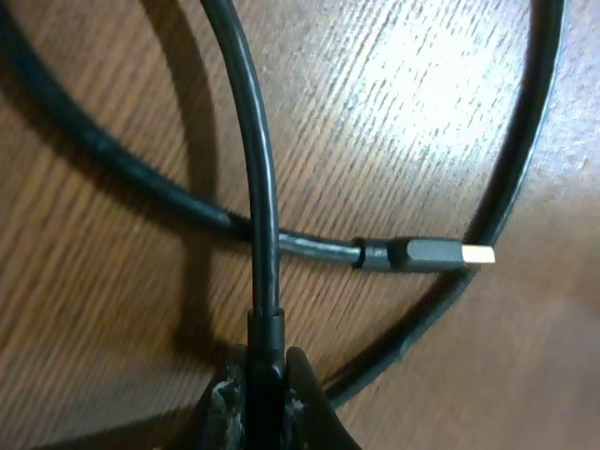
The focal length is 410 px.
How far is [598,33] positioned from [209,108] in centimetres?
13.0

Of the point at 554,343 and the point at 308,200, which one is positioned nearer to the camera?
the point at 308,200

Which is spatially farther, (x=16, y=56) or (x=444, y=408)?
(x=444, y=408)

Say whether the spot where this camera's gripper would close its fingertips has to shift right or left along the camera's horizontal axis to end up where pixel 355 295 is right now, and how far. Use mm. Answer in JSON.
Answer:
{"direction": "right", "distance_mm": 22}

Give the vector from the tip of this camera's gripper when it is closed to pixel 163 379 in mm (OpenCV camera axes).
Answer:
(-25, 2, -2)

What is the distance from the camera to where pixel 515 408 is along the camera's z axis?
0.146m

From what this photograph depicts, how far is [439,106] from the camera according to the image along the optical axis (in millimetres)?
114

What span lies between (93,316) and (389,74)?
9.2 cm

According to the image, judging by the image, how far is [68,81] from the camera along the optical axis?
0.077m

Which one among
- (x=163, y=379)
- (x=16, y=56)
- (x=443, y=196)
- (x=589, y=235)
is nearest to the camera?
(x=16, y=56)

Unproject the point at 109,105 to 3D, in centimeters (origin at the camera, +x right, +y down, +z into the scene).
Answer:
(-3.9, -2.4, 8.0)

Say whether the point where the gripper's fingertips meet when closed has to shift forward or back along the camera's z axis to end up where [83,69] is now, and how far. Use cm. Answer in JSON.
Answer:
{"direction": "back", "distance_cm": 1.7}

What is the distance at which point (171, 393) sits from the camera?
94 mm

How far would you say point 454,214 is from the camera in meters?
0.122

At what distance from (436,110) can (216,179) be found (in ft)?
0.210

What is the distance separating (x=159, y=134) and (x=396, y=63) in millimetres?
63

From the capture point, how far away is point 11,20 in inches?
2.78

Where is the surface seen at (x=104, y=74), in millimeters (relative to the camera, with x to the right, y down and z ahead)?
(-40, -30, 79)

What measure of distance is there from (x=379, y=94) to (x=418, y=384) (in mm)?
86

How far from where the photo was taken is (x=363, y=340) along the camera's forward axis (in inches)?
4.52

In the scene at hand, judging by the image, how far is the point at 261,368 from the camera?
0.084m

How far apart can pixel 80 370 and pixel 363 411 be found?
3.05 inches

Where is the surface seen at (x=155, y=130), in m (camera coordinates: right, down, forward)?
(-0.031, -0.020, 0.085)

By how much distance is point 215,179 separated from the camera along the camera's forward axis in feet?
0.300

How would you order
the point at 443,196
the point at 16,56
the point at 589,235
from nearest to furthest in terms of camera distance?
the point at 16,56, the point at 443,196, the point at 589,235

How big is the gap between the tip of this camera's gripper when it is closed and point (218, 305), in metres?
0.019

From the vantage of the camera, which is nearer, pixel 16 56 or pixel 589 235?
pixel 16 56
